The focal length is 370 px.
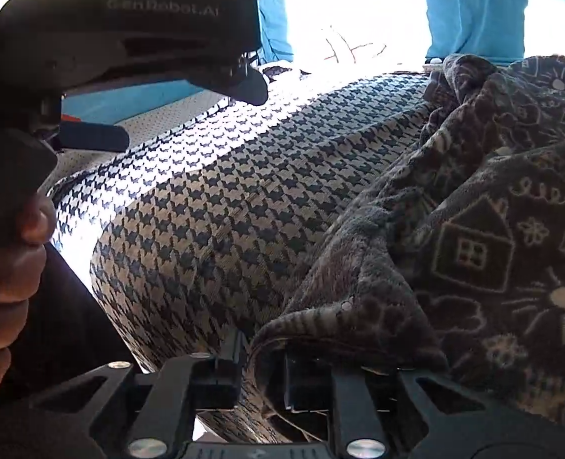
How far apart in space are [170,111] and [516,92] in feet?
1.535

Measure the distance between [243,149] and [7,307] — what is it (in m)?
0.305

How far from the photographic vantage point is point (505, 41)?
449 mm

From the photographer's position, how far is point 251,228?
0.265m

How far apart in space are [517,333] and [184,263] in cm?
21.1

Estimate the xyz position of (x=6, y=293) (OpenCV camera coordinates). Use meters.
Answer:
(-0.096, 0.021, 0.103)

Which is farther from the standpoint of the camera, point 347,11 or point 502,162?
point 347,11

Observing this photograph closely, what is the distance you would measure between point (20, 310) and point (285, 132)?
34.3 cm

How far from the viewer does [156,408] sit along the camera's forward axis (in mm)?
66

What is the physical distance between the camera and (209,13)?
0.307 feet

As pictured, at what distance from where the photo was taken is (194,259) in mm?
255

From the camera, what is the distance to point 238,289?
229 mm

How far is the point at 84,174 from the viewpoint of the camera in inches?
16.38

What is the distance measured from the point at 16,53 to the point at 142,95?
488mm

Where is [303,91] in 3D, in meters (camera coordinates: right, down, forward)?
(0.033, -0.203, 0.523)

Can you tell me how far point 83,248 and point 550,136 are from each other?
40.4cm

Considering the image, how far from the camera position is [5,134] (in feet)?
0.319

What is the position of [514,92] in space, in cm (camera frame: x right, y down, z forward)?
(18.7, -11.2, 24.3)

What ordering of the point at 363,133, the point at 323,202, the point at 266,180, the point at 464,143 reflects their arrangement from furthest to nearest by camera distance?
the point at 363,133 > the point at 266,180 > the point at 323,202 > the point at 464,143

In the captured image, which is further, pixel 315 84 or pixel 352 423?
pixel 315 84

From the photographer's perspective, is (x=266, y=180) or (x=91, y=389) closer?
(x=91, y=389)

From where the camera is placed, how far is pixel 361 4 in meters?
0.564

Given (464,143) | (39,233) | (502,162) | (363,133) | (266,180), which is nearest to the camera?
(39,233)
